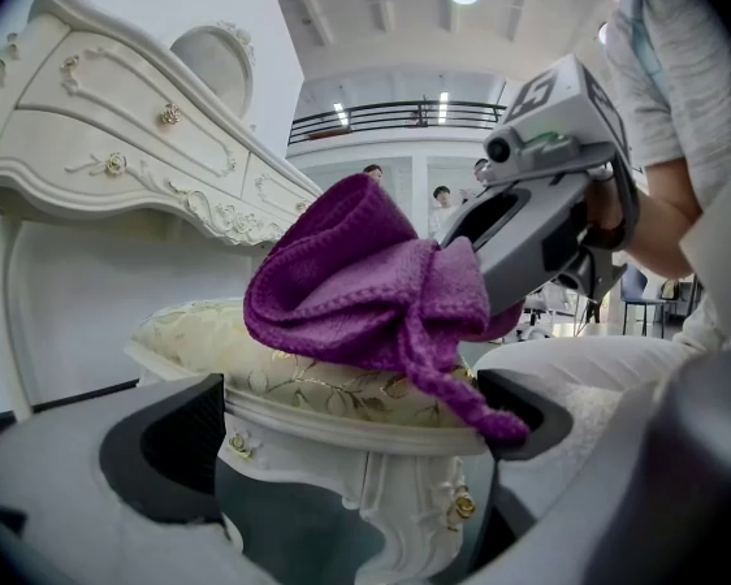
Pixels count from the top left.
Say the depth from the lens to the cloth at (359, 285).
6.8 centimetres
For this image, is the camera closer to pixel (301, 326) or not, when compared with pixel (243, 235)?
yep
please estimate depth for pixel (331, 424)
7.8 centimetres
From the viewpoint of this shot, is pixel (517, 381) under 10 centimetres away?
yep
